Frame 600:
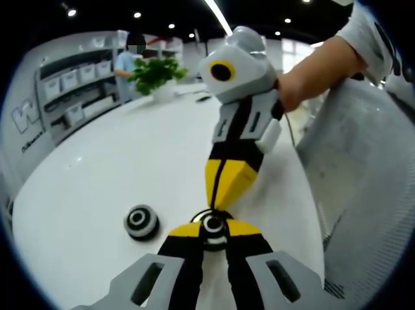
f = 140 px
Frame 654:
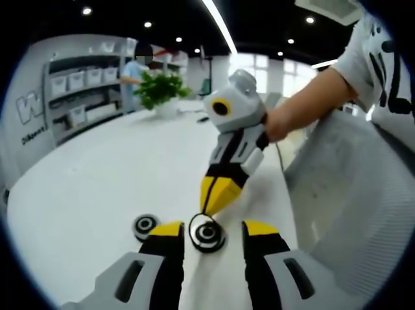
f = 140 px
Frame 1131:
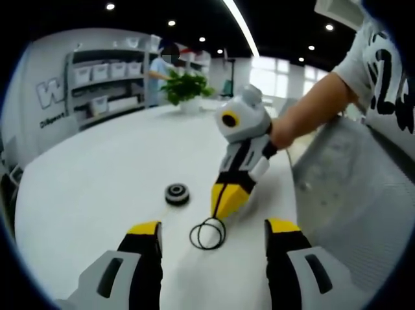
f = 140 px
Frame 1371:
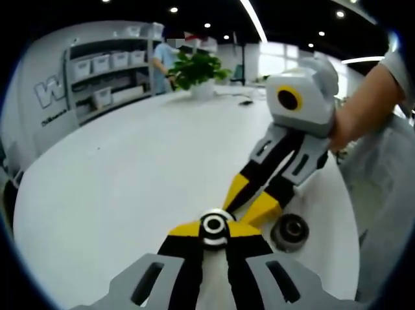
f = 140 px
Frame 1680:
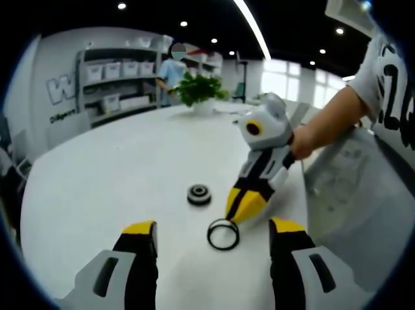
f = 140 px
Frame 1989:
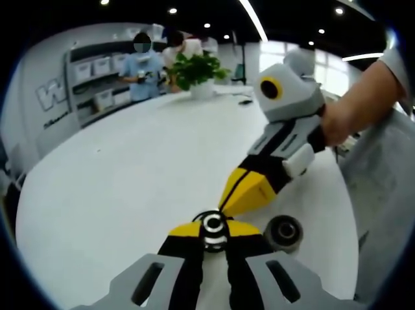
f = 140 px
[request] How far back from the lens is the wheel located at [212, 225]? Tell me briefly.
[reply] 12.3cm.
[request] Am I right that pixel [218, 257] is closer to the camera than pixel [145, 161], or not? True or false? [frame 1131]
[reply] true
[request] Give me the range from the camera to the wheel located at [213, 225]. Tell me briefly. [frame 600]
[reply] Around 12.2cm.
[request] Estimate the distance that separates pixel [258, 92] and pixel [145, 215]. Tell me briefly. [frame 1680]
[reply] Straight line: 534.0cm.
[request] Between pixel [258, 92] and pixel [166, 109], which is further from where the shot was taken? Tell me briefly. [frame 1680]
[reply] pixel [258, 92]
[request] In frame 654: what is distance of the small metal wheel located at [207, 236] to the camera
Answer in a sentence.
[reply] I'd say 14.6cm.
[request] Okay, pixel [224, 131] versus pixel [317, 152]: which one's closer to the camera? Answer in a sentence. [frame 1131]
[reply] The nearer one is pixel [224, 131].
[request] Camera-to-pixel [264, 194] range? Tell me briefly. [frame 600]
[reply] Looks like 16.8cm.
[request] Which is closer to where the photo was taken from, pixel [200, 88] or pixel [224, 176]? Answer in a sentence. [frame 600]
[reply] Pixel [224, 176] is the nearer one.
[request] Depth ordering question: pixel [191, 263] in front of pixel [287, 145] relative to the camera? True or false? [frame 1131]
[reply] true
